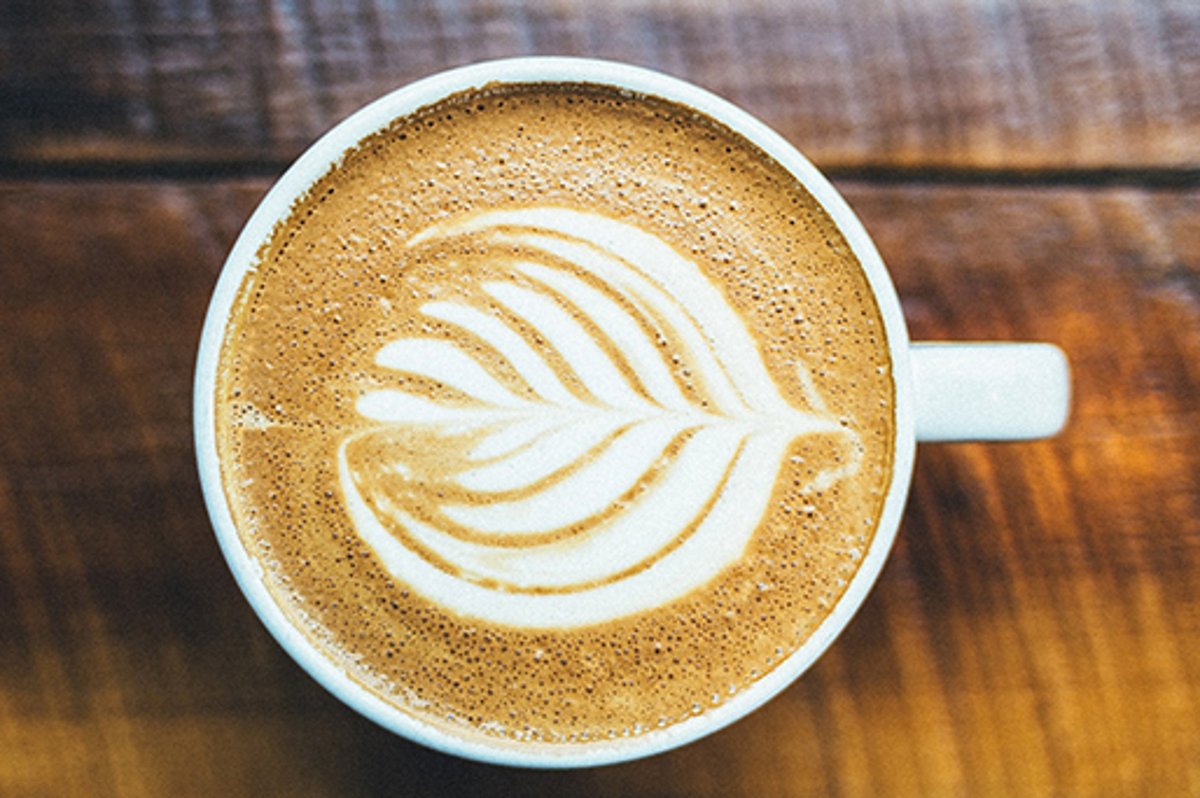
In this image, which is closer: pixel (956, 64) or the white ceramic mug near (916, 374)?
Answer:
The white ceramic mug near (916, 374), it seems.
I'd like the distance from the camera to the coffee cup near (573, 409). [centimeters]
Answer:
The coffee cup near (573, 409) sits about 17.8 centimeters away.
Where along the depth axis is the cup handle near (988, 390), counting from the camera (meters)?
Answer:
0.177 meters from the camera.
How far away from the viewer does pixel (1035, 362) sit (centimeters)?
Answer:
Close to 17.7 centimeters.
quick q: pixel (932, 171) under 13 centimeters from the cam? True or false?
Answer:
False
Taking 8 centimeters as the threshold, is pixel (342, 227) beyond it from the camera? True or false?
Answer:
True
